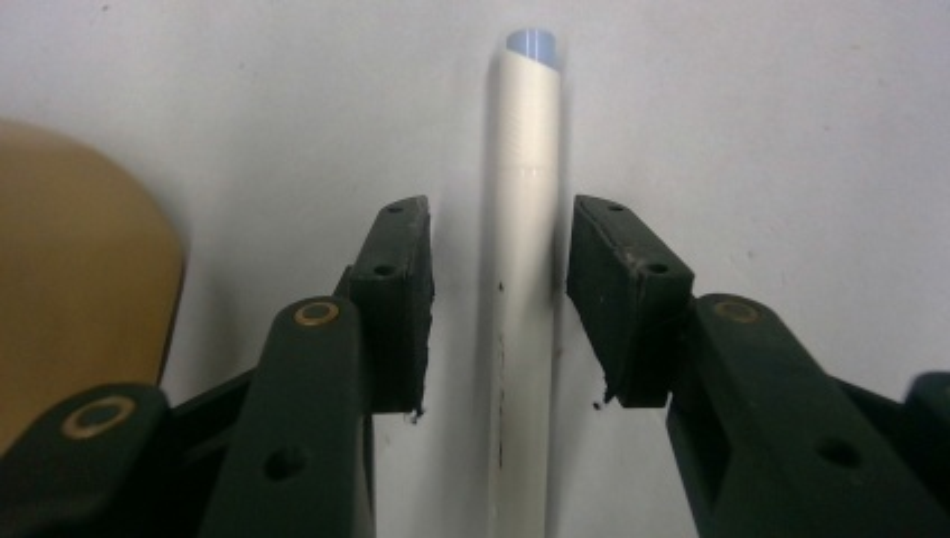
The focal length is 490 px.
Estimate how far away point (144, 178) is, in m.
0.109
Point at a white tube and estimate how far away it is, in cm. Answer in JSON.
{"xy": [529, 99], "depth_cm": 9.9}
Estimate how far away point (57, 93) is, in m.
0.108
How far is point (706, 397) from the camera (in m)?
0.065
